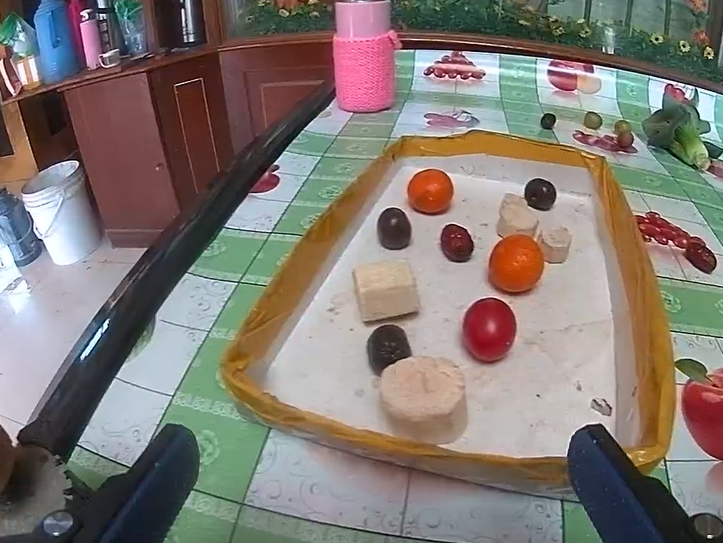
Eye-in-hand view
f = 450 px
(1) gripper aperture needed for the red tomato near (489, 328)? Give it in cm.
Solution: Roughly 2.8 cm
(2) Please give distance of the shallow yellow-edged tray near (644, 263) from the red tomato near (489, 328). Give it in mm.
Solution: Roughly 98 mm
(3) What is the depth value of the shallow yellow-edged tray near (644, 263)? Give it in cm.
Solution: Roughly 21.6 cm
